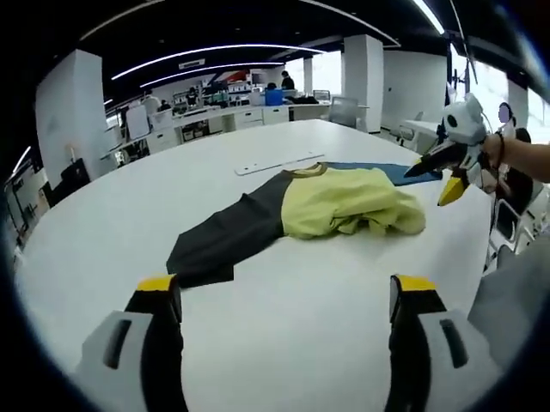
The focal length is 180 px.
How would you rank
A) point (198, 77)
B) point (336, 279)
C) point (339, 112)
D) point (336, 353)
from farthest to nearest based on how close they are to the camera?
point (198, 77)
point (339, 112)
point (336, 279)
point (336, 353)

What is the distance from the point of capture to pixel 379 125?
3.786 metres

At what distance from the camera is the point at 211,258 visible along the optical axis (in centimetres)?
24.5

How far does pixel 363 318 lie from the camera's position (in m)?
0.170

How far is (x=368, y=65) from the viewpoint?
2.768 m

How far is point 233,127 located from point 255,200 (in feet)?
7.287

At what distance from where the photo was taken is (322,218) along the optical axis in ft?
0.923

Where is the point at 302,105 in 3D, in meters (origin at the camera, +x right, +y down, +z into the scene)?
(0.294, -1.459, 2.414)

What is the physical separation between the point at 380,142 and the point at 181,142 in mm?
2405

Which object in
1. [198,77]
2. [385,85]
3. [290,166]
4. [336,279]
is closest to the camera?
[336,279]

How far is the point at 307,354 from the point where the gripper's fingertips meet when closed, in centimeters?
11.7

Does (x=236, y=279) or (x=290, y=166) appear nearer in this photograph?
(x=236, y=279)

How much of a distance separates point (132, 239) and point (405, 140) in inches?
128.95

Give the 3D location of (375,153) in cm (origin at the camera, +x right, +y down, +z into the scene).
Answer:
(34.2, -18.6, 59.6)

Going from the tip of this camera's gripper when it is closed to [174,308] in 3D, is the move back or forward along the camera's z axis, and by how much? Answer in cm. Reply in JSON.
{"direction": "back", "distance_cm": 5.5}

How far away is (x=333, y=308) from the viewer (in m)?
0.188

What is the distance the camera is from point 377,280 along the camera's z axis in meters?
0.210

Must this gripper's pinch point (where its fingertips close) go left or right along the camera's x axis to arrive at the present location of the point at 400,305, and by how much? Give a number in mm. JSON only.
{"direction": "right", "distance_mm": 66}

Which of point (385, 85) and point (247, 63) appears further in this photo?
point (247, 63)

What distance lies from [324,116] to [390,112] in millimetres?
2556

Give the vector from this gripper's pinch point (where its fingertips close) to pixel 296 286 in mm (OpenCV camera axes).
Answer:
(20, 58, 94)

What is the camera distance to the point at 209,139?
866 mm

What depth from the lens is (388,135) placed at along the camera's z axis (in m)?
3.645

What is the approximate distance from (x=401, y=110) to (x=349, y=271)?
16.237ft

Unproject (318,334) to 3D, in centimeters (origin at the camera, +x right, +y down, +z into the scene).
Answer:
(4.0, 14.8, 16.3)

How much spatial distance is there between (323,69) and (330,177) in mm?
5739
